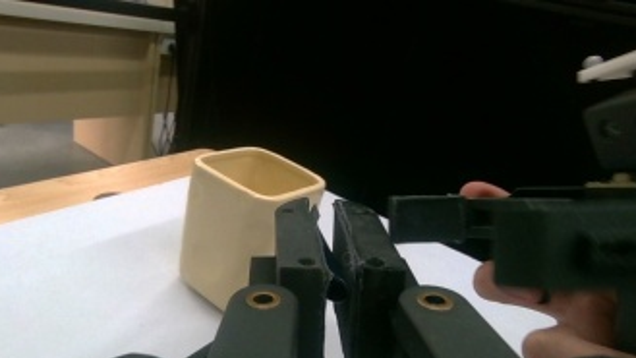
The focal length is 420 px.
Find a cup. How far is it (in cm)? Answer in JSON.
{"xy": [227, 237], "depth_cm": 30.4}
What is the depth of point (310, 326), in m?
0.085
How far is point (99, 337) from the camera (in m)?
0.289
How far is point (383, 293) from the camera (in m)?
0.083
